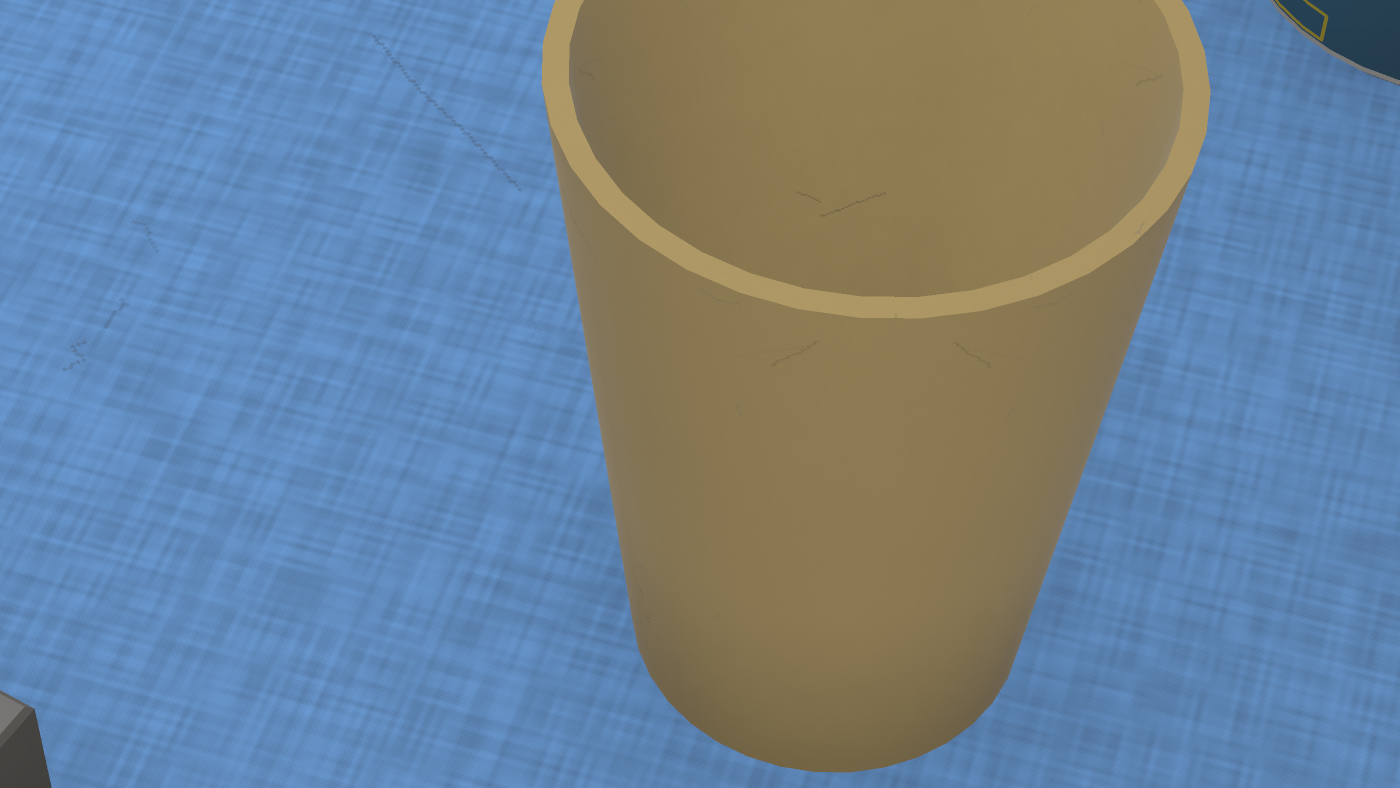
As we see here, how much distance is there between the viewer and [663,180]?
423 mm

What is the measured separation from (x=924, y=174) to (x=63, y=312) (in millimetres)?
133

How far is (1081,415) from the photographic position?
15.52 inches

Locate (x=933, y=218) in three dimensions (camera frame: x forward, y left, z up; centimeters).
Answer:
(43.9, -3.0, 2.2)

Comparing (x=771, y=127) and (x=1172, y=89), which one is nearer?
(x=1172, y=89)

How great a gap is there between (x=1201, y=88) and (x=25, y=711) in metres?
0.158

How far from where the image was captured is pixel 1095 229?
1.361 feet

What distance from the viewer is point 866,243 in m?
0.445

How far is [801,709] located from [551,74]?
9.5 cm

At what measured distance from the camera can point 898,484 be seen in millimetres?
386

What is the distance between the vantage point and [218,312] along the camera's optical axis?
49.2 cm

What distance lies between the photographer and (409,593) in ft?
1.511

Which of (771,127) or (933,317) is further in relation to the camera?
(771,127)

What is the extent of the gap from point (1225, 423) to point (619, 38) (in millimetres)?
126

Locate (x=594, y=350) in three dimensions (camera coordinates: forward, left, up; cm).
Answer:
(40.1, 1.2, 0.5)

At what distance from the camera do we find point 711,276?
36.1cm

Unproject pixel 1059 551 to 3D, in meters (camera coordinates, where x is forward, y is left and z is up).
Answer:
(0.468, -0.049, -0.021)

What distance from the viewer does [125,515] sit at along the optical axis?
0.468 m

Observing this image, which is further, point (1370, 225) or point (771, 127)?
point (1370, 225)

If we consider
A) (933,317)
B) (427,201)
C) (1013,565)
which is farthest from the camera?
(427,201)

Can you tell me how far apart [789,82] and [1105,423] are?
8.5 cm

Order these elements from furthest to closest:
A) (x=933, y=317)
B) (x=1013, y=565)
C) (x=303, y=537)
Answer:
(x=303, y=537)
(x=1013, y=565)
(x=933, y=317)
